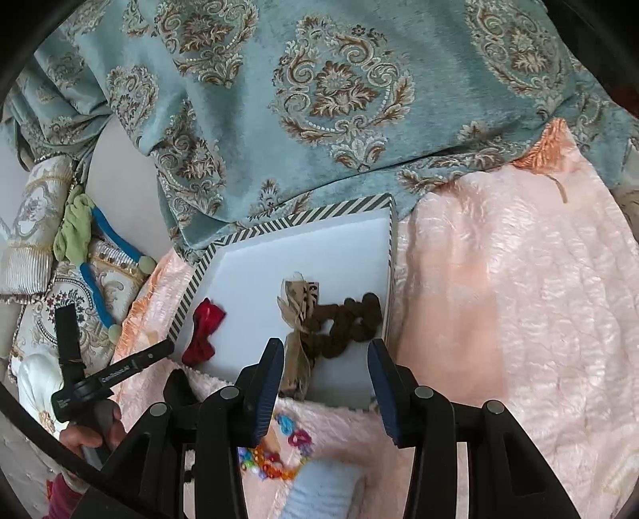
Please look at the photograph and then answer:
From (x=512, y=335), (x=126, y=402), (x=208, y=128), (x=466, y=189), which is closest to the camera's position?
(x=512, y=335)

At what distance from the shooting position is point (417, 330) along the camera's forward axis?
0.182m

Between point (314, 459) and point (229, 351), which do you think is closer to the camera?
point (314, 459)

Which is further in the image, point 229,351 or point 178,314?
point 178,314

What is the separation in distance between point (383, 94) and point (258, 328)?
0.349 meters

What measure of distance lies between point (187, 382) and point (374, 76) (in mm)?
492

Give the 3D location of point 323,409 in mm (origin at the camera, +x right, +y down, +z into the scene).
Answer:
(1, 112, 200)

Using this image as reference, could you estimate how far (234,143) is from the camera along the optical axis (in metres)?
0.350

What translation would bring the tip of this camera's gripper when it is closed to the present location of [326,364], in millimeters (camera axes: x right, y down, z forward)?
(4, 39, 91)

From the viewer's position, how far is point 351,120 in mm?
290

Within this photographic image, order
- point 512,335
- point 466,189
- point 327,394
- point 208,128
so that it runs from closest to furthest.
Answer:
point 512,335 → point 327,394 → point 466,189 → point 208,128

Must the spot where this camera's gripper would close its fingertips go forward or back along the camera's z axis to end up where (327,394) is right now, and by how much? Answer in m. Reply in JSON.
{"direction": "forward", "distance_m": 0.075}

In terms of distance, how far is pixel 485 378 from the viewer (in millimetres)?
147

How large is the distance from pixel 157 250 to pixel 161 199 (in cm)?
34.0

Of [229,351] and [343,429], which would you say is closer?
[343,429]

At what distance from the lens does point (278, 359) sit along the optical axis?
0.104 meters

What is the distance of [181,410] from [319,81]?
0.387 metres

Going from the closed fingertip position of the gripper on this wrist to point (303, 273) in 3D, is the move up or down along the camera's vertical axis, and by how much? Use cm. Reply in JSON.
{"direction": "up", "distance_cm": 4.9}

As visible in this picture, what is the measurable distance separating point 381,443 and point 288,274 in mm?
231

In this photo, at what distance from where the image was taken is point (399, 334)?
192 mm

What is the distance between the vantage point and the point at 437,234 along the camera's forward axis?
0.220m

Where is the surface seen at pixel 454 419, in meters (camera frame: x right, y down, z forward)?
(0.040, 0.041, 0.059)

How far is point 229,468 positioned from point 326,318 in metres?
0.191

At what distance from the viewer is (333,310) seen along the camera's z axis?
23.4 cm

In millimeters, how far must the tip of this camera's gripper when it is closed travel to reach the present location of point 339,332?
86

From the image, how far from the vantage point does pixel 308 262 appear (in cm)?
31.5

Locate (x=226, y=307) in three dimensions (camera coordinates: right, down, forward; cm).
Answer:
(-14.4, 3.6, 35.0)
